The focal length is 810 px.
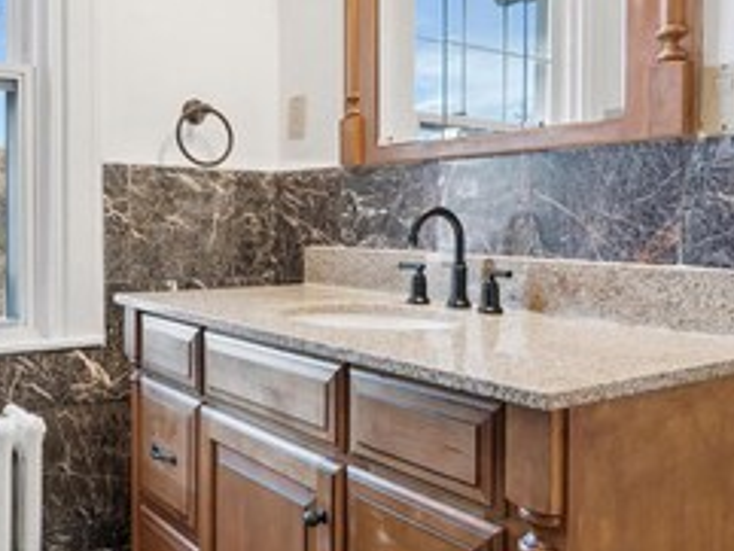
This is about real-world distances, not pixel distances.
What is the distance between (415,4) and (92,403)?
4.32ft

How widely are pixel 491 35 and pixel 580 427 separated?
1097 millimetres

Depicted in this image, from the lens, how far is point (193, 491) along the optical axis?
1.67 meters

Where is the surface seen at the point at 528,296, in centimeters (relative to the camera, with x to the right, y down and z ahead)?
(32, 4, 170)

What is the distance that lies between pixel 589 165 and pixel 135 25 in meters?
1.28

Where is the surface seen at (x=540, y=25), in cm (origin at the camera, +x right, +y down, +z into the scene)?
(35, -52, 170)

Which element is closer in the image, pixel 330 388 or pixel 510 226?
pixel 330 388

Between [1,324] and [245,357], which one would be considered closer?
[245,357]

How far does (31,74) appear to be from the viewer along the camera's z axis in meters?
2.02

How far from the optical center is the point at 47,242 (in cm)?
204

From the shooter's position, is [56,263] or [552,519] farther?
[56,263]

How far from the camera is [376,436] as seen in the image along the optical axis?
120 centimetres

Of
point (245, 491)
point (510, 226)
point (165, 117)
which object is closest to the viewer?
point (245, 491)

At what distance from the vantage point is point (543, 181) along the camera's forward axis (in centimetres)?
170

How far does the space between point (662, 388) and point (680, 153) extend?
56 cm

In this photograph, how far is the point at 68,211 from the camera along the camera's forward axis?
80.8 inches

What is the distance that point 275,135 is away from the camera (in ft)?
7.96

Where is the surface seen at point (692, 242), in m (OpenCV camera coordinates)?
(0.55, -0.06, 1.44)

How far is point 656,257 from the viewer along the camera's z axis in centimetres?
150

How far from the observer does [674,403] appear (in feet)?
3.60

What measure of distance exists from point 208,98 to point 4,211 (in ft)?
2.12

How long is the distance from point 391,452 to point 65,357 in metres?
1.20

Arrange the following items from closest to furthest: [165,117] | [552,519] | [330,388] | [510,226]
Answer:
[552,519] < [330,388] < [510,226] < [165,117]
